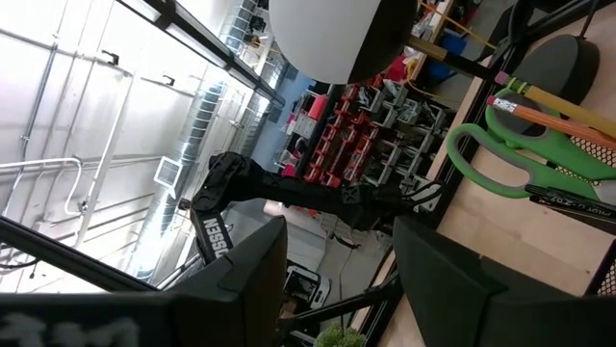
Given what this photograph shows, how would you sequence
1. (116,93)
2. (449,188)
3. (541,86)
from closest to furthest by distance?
(541,86), (449,188), (116,93)

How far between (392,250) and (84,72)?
2.91 meters

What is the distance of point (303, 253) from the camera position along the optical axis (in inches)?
225.70

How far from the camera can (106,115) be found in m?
2.92

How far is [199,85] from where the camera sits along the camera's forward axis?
399.1 cm

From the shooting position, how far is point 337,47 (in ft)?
1.26

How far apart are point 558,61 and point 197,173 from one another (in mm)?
4521

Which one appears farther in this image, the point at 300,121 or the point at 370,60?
the point at 300,121

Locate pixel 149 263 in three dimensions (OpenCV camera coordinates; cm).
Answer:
(-226.1, 124.1, 438.0)

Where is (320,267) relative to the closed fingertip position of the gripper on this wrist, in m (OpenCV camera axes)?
(0.179, 1.646, 5.557)

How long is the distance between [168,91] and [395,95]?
8.938 feet

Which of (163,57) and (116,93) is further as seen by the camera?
(163,57)

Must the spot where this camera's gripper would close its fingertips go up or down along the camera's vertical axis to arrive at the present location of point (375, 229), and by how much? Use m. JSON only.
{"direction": "down", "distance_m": 0.082}

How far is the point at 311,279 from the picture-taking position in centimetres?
541.4

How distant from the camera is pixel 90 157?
2.98 meters

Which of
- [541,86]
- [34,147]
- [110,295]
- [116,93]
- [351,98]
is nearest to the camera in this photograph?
[110,295]

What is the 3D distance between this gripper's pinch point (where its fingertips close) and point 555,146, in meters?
0.18

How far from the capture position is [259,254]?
0.07 meters

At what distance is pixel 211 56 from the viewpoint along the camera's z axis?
2.77 m

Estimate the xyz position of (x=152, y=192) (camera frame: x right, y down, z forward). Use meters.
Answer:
(-2.093, 0.220, 4.136)

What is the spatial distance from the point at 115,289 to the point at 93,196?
3.02m

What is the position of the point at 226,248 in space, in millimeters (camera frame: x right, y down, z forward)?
(-122, 107, 459)

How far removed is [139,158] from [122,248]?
129.7 centimetres

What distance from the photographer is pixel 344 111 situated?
2.15 m

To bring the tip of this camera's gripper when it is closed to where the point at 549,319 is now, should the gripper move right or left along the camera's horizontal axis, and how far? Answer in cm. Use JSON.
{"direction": "right", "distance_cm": 2.5}

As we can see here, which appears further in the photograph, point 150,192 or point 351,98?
point 150,192

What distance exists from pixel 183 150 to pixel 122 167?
2.434 ft
